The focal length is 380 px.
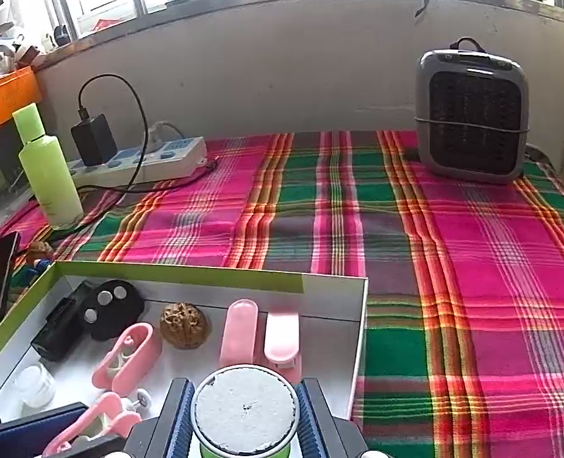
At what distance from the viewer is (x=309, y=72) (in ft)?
1.79

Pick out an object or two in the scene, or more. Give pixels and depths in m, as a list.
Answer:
- green spool (243, 432): 0.096 m

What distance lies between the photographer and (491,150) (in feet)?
1.08

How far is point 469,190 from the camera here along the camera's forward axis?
34.5 centimetres

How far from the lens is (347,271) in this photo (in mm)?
264

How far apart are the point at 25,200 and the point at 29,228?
15.3 centimetres

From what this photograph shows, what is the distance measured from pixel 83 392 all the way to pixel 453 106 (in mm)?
388

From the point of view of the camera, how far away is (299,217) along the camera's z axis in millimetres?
329

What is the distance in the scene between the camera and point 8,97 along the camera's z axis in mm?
475

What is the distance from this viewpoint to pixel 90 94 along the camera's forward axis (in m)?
0.59

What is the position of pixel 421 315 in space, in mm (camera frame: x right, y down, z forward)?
(89, 51, 221)

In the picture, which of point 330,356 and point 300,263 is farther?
point 300,263

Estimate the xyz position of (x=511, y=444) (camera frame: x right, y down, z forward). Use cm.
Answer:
(12.0, 9.9, 13.9)

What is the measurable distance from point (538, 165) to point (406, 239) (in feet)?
0.90

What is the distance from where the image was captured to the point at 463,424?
153 millimetres

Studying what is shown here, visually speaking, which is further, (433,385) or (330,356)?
(330,356)

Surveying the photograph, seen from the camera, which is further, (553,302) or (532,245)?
(532,245)

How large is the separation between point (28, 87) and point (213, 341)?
0.60 m
